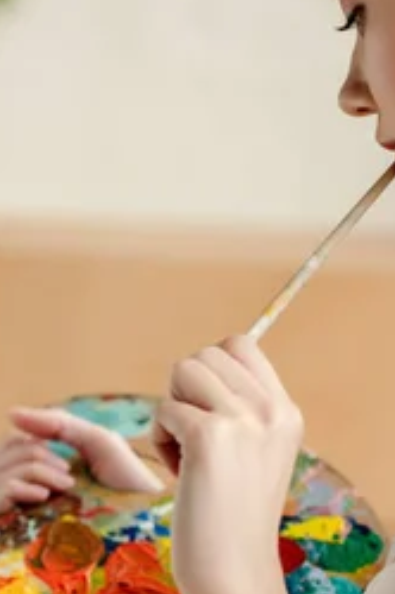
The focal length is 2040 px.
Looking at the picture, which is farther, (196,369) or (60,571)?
(60,571)

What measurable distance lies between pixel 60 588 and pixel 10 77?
1526 millimetres

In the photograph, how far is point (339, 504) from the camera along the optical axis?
1282 mm

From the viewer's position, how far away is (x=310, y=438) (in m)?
2.42

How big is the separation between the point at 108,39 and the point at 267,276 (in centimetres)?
47

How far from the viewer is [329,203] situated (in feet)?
8.78

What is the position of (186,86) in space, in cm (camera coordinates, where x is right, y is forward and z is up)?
(-1, 267, 27)

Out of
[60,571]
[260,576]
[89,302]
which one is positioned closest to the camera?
[260,576]

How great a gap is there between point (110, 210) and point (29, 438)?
1.43 m

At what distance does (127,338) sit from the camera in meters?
2.42

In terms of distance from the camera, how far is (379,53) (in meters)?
0.96

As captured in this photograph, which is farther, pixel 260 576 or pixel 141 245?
pixel 141 245

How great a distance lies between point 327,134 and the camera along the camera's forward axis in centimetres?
266

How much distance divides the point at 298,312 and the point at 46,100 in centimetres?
52

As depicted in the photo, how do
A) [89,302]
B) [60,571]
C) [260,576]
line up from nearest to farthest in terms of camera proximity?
[260,576]
[60,571]
[89,302]

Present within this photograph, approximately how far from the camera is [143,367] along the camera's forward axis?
95.4 inches

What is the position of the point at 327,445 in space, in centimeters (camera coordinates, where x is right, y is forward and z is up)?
(15, 242, -18)

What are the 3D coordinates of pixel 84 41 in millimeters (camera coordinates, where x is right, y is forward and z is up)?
(-147, 2676, 334)

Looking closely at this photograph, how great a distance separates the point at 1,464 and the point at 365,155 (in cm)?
144

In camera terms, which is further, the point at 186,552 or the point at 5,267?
the point at 5,267

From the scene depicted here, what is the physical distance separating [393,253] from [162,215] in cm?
34

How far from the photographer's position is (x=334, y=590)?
1.19m

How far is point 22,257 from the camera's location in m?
2.43
